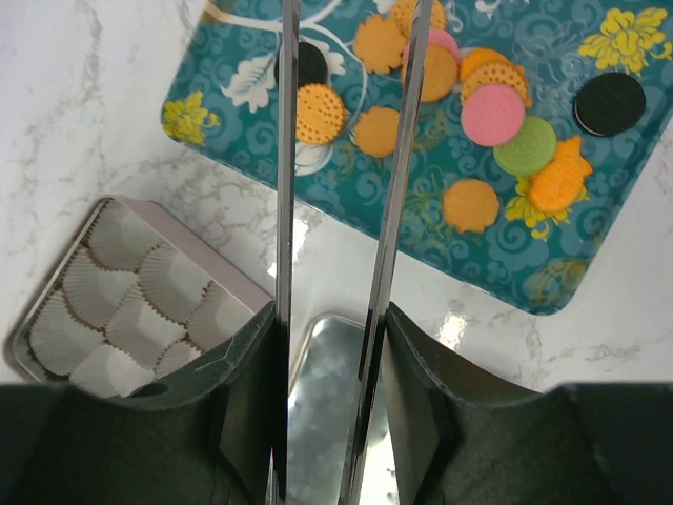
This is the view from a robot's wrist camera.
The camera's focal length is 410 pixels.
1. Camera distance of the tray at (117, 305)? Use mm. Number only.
370
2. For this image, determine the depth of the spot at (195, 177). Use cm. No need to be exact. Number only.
38
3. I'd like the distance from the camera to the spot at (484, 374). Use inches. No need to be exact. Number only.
3
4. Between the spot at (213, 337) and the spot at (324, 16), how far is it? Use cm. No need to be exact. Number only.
29
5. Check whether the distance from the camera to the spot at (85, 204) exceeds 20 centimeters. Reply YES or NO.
YES
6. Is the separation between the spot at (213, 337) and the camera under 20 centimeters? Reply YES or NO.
NO
